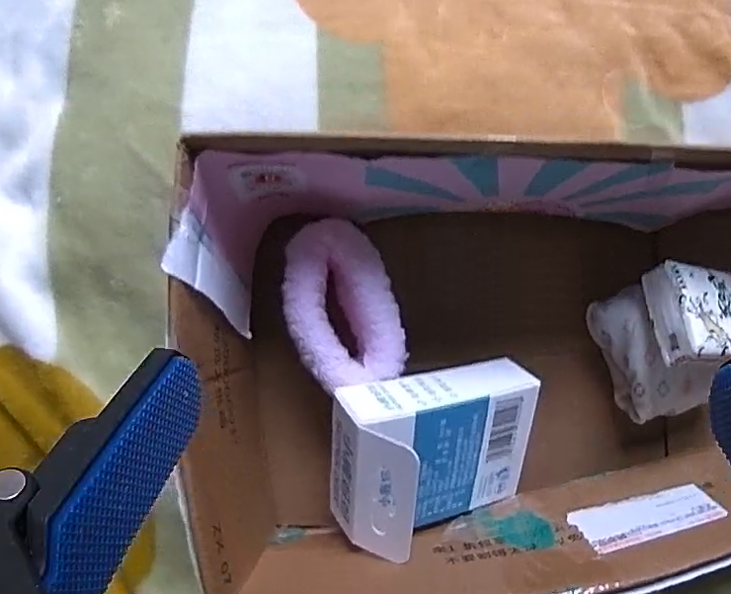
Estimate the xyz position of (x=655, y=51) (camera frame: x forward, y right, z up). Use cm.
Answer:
(31.3, 17.2, 14.4)

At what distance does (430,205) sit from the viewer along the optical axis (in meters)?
0.278

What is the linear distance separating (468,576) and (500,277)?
0.491 feet

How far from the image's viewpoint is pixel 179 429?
0.360 ft

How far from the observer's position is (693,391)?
0.935 ft

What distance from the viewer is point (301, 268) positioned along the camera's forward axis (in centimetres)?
27.0

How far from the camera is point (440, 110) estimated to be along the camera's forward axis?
30.5 centimetres

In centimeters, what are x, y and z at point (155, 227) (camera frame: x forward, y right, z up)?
(29.7, -10.8, 3.2)

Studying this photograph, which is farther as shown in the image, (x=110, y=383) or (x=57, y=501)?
(x=110, y=383)

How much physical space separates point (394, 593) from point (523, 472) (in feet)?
0.355

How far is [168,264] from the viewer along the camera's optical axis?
0.203 meters

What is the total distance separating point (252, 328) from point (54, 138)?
0.493 feet

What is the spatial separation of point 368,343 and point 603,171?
0.124 meters

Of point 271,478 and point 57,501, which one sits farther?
point 271,478

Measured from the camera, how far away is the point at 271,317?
11.68 inches

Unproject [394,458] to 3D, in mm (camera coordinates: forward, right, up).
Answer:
(228, 10, -62)

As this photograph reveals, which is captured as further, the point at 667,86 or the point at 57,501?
the point at 667,86

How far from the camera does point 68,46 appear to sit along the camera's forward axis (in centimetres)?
29.4

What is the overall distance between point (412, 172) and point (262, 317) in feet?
0.363

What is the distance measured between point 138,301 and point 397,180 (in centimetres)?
15.1

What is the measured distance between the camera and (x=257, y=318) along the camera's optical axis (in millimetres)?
296
